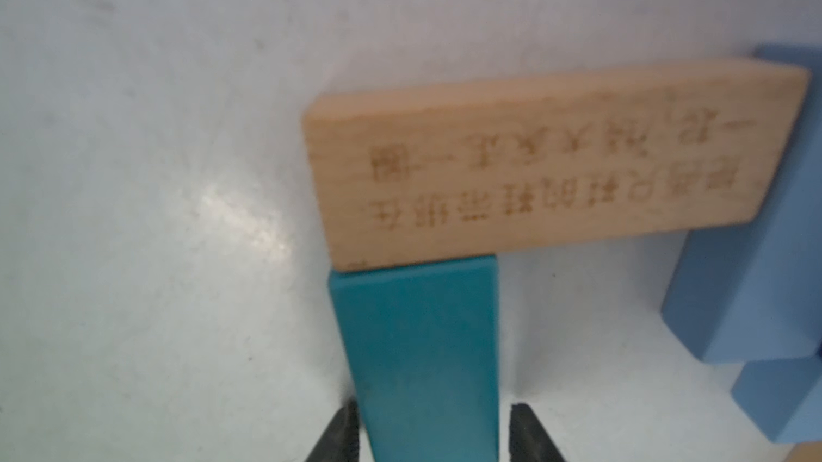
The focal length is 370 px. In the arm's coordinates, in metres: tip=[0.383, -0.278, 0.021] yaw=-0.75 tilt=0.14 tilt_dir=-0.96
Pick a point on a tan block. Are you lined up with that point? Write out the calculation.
Tan block: at (554, 167)
Going straight down, the gripper lands at: (420, 417)
Offset right in the picture ≈ 0.020 m
Offset up in the picture ≈ 0.068 m
Picture right, in the arm's axes = (cos(yaw), sin(yaw)) = (cos(-0.75), sin(-0.75)) = (0.732, -0.682)
Picture up, in the arm's axes = (-sin(yaw), cos(yaw)) = (0.682, 0.732)
Move = offset right × picture right + offset up × picture up = 0.020 × (0.732, -0.682) + 0.068 × (0.682, 0.732) = (0.061, 0.036) m
New position = tip + move = (0.383, -0.278) + (0.061, 0.036) = (0.444, -0.242) m
Distance to move = √(0.061² + 0.036²) = 0.071 m
Lined up (within 0.02 m)? 0.071 ≥ 0.02, so no
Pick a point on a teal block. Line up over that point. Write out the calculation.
Teal block: at (419, 336)
Going straight down, the gripper lands at: (420, 417)
Offset right in the picture ≈ -0.001 m
Offset up in the picture ≈ 0.038 m
Picture right, in the arm's axes = (cos(yaw), sin(yaw)) = (cos(-0.75), sin(-0.75)) = (0.732, -0.682)
Picture up, in the arm's axes = (-sin(yaw), cos(yaw)) = (0.682, 0.732)
Move = offset right × picture right + offset up × picture up = -0.001 × (0.732, -0.682) + 0.038 × (0.682, 0.732) = (0.025, 0.028) m
New position = tip + move = (0.383, -0.278) + (0.025, 0.028) = (0.408, -0.250) m
Distance to move = √(0.025² + 0.028²) = 0.038 m
Lined up already (within 0.02 m)? 0.038 ≥ 0.02, so no
